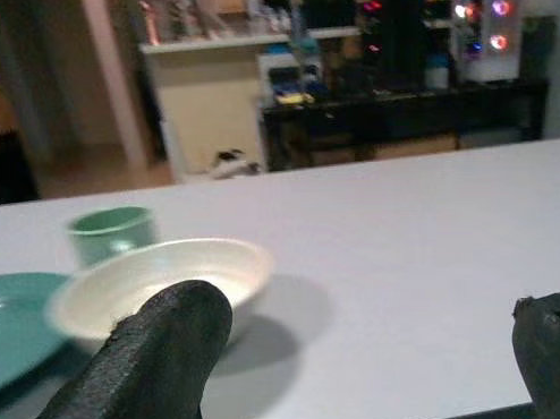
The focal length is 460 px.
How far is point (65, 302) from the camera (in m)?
0.30
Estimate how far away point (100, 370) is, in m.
0.06
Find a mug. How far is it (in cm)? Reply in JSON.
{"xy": [104, 233], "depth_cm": 38.8}
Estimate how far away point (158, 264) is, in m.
0.37
